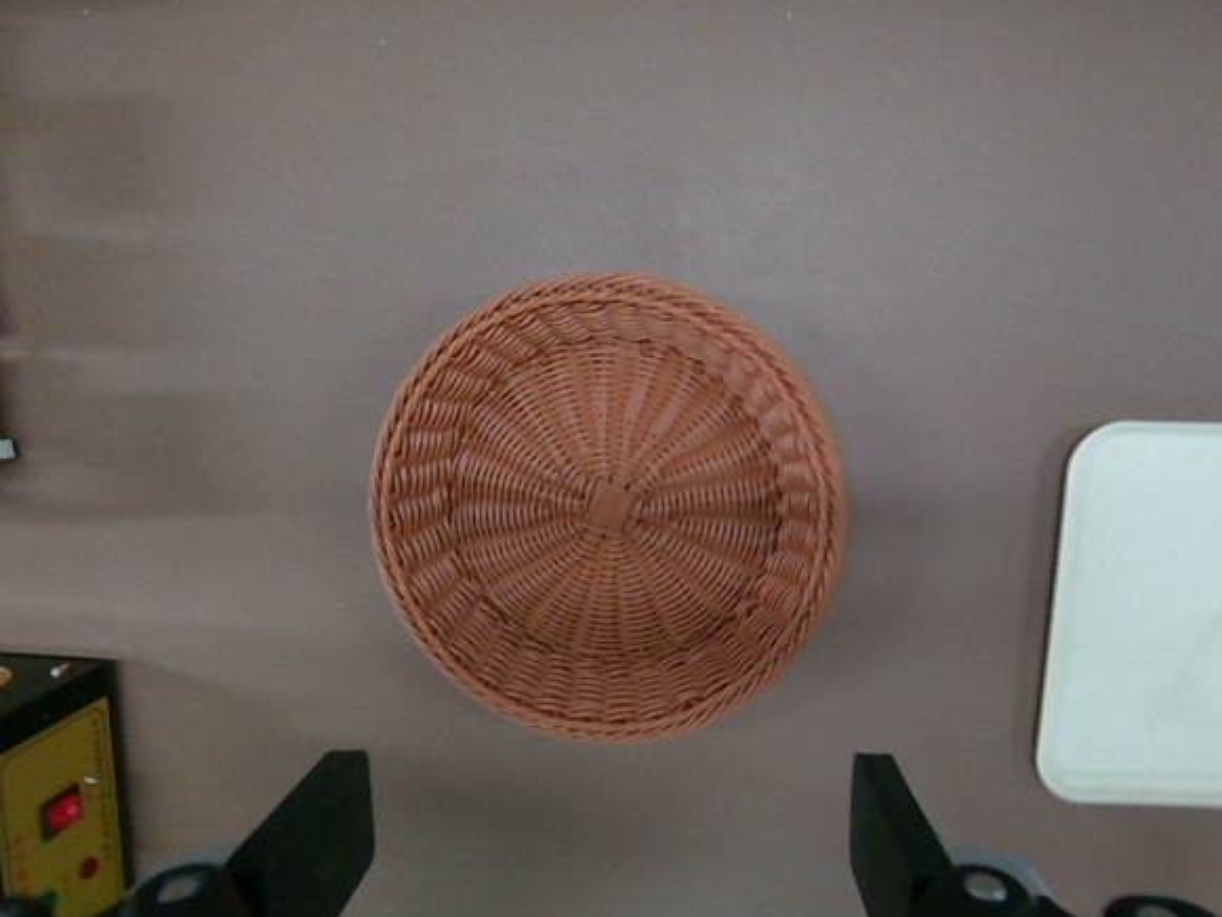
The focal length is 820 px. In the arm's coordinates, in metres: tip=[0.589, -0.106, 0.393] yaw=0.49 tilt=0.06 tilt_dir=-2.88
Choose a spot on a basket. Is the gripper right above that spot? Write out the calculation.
Basket: pixel (611, 512)
Spot straight below the gripper: (691, 495)
Error right in the picture ≈ -0.054 m
Error up in the picture ≈ -0.011 m
Picture right, in the arm's axes = (cos(yaw), sin(yaw)) = (cos(0.49), sin(0.49)) = (0.882, 0.471)
Picture up, in the arm's axes = (-sin(yaw), cos(yaw)) = (-0.471, 0.882)
Move = error right * picture right + error up * picture up = -0.054 * (0.882, 0.471) + (-0.011) * (-0.471, 0.882) = (-0.042, -0.035) m
Target = tip + move = (0.589, -0.106) + (-0.042, -0.035) = (0.547, -0.141) m
Distance to move = sqrt((-0.042)^2 + (-0.035)^2) = 0.055 m
Lined up (within 0.02 m)? 0.055 >= 0.02, so no
